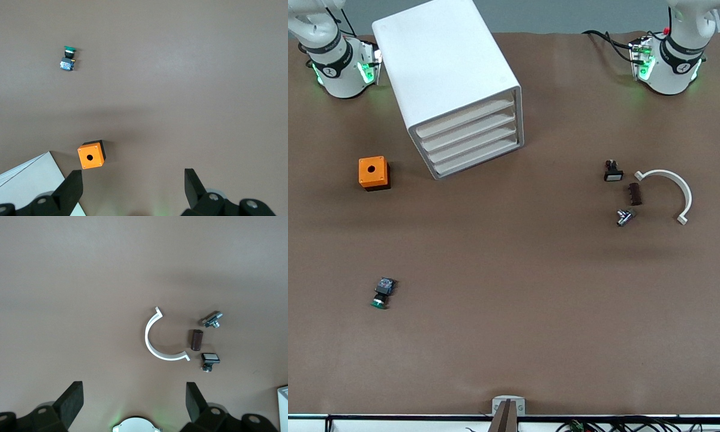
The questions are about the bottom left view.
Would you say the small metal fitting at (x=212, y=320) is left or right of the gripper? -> Confirmed: right.
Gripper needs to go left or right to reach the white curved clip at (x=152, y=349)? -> Right, judging by the image.
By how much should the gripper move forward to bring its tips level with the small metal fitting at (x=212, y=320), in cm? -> 34.5 centimeters from the fingertips.
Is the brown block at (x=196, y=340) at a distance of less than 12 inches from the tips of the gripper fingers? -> No
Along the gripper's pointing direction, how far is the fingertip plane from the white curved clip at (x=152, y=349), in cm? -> Around 37.7 centimeters forward.
